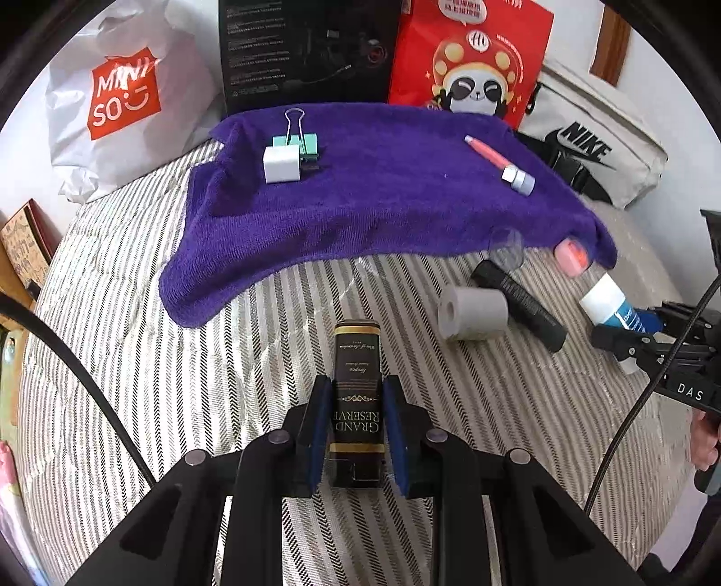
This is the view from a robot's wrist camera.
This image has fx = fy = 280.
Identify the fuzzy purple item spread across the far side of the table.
It is a purple towel or cloth.
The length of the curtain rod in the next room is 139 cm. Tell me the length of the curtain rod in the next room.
The curtain rod in the next room is 139 cm long.
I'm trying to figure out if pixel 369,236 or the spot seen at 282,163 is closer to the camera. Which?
When pixel 369,236 and the spot seen at 282,163 are compared by distance to the camera, the closer is pixel 369,236.
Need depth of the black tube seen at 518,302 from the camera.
In camera coordinates, the black tube seen at 518,302 has a depth of 6.1 inches.
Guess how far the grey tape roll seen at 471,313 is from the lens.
Measured from the camera, the grey tape roll seen at 471,313 is 5.1 inches away.
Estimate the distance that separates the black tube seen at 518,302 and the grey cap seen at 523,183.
The grey cap seen at 523,183 lies at a distance from the black tube seen at 518,302 of about 6.3 inches.
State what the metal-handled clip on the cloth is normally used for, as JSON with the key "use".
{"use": "holding sheets of paper together"}
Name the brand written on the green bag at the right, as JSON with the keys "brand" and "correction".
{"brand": "Nike", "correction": "The bag is white or light grey, not green."}
